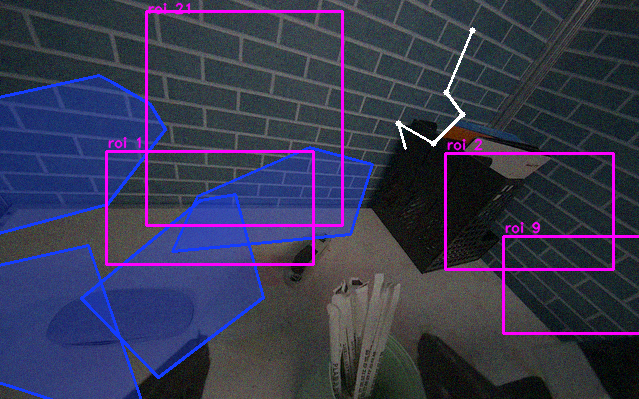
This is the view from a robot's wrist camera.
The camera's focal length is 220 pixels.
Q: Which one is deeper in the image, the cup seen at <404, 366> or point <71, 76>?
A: point <71, 76>
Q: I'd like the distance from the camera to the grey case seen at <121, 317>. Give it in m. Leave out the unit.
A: 0.31
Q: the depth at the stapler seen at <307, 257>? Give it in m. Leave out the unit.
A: 0.43
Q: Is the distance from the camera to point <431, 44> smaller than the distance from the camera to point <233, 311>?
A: No
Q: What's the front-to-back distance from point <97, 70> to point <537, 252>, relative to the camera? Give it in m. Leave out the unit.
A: 0.26
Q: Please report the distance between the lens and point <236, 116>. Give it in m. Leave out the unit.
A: 0.45
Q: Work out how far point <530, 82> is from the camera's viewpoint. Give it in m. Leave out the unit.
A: 0.60
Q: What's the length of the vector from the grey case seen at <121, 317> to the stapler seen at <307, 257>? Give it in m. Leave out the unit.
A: 0.29
